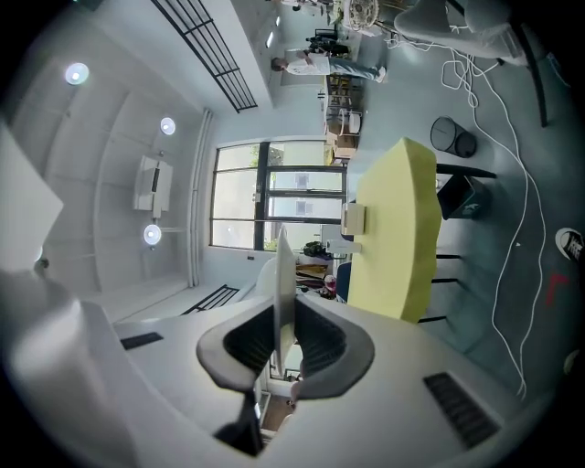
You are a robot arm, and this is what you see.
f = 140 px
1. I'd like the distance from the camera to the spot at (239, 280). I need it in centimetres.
411.7 centimetres
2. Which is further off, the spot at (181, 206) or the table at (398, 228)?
the spot at (181, 206)
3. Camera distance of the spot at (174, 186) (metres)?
4.017 metres
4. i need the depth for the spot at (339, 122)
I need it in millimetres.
2822 millimetres
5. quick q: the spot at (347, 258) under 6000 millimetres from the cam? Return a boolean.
true
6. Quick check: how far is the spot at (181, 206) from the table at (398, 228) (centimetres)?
566.9 centimetres
